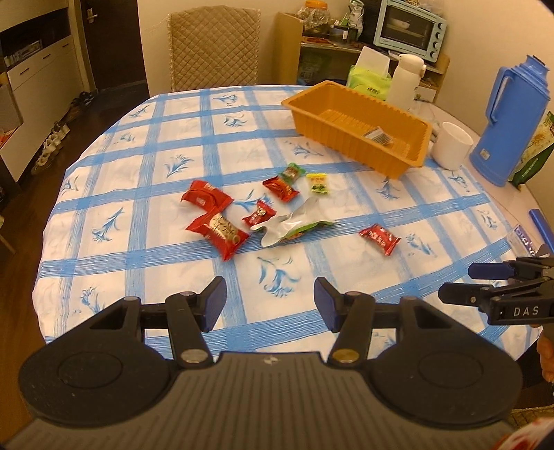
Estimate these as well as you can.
**Tell me whether the pale-blue toaster oven near x=408, y=29 is closer to the camera than the round desk near x=104, y=221. (yes/no)**
No

**Tell me whether the dark door near x=114, y=38 is closer to the camera than the chair near x=213, y=48. (yes/no)**
No

**Tell me whether the cream wall near x=152, y=41 is closer to the camera than the point at x=374, y=87. (yes/no)**
No

**Tell me whether the point at x=196, y=325 is closer to the camera than the point at x=115, y=44. (yes/no)**
Yes

**Tell me whether the point at x=175, y=146 is closer to the camera than the point at x=349, y=51. (yes/no)**
Yes

